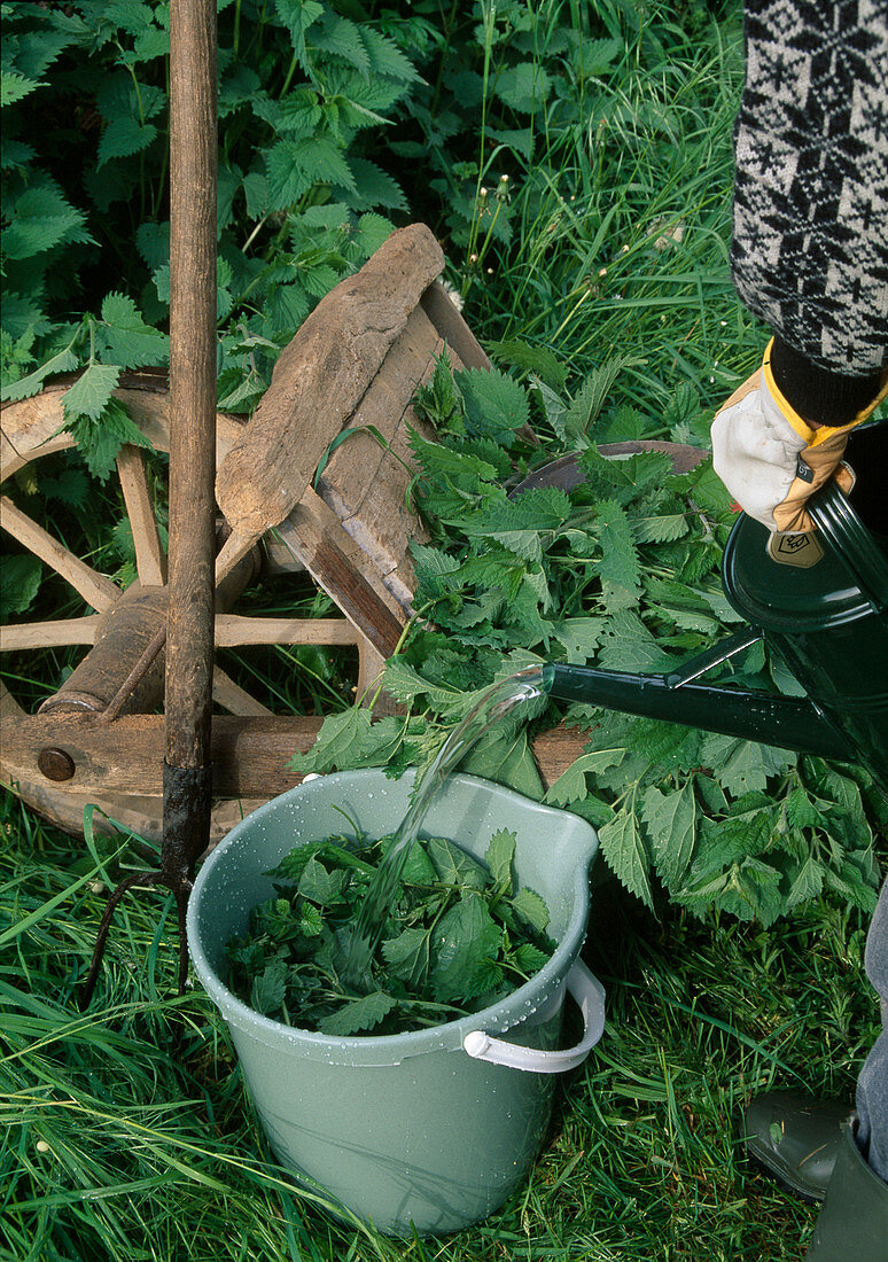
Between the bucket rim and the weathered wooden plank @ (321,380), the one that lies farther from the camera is the weathered wooden plank.
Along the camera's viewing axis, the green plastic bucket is 3.8 ft out.
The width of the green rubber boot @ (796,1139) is 0.3 ft.
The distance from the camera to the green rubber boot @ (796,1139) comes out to 4.3 ft.
